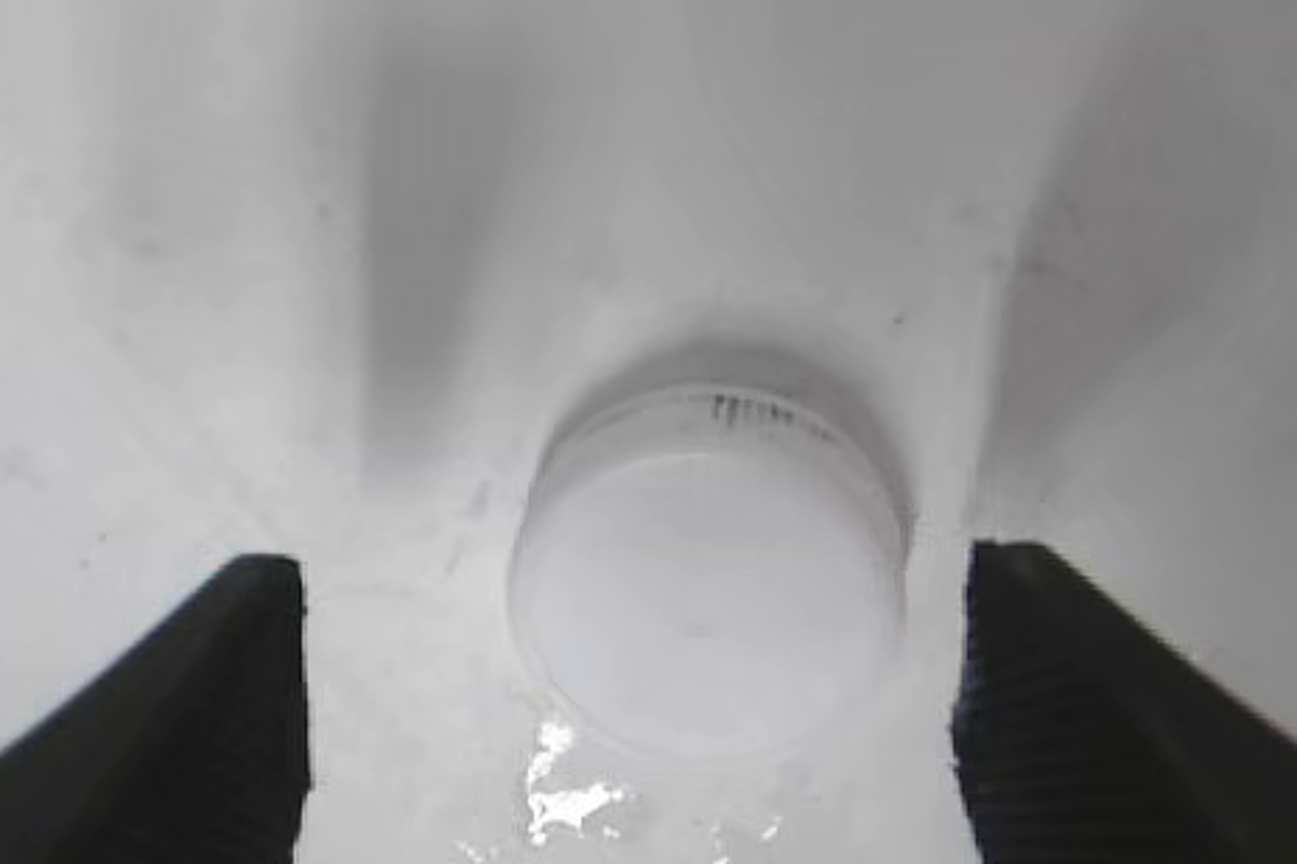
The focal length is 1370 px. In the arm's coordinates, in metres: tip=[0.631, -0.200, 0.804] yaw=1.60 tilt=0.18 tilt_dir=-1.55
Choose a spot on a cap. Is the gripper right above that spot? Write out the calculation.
Cap: pixel (705, 566)
Where the gripper would land: (655, 582)
Error right in the image ≈ 0.005 m
Error up in the image ≈ 0.002 m
Image right, in the arm's axes = (cos(yaw), sin(yaw)) = (cos(1.60), sin(1.60)) = (-0.029, 1.000)
Image up, in the arm's axes = (-sin(yaw), cos(yaw)) = (-1.000, -0.029)
Move = error right · image right + error up · image up = 0.005 · (-0.029, 1.000) + 0.002 · (-1.000, -0.029) = (-0.002, 0.005) m
Target = tip + move = (0.631, -0.200) + (-0.002, 0.005) = (0.629, -0.195) m
Length of the move = √((-0.002)² + 0.005²) = 0.005 m
Lined up (within 0.02 m)? 0.005 < 0.02, so yes
